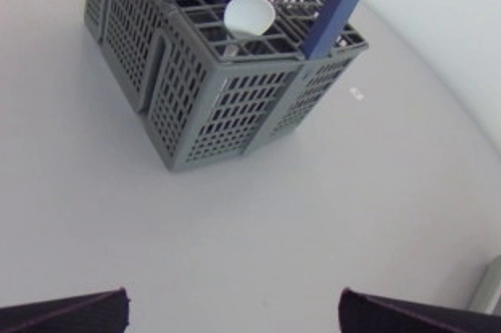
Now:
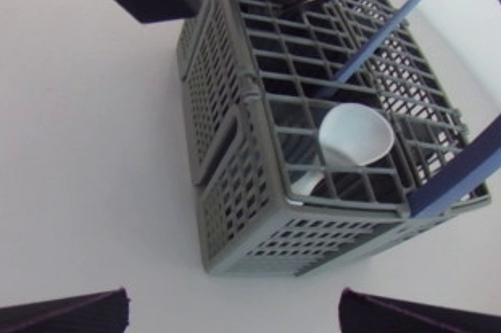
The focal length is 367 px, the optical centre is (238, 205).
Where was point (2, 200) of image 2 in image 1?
out of view
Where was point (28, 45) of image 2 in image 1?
out of view
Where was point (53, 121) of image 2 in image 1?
out of view
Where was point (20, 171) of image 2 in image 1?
out of view
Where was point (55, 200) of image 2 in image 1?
out of view
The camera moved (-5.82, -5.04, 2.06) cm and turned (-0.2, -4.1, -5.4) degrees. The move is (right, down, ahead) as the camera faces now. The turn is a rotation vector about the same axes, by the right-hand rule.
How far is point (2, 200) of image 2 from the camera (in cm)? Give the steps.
Same point in image 1: out of view, so can't triangulate
Depth ≈ 20.4 cm
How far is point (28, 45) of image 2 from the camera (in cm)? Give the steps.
Same point in image 1: out of view, so can't triangulate
Depth ≈ 25.5 cm
